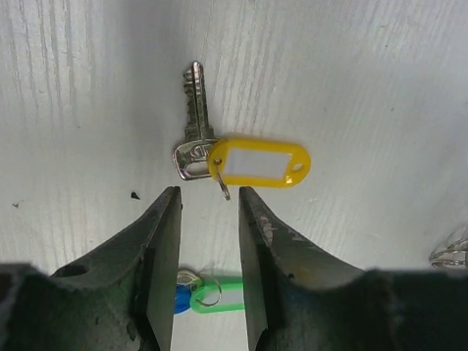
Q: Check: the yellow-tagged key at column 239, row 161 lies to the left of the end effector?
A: Nope
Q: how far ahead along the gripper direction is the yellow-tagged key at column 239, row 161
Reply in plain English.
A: Along the gripper's pointing direction, the yellow-tagged key at column 239, row 161 lies ahead of the fingertips by 2.2 centimetres.
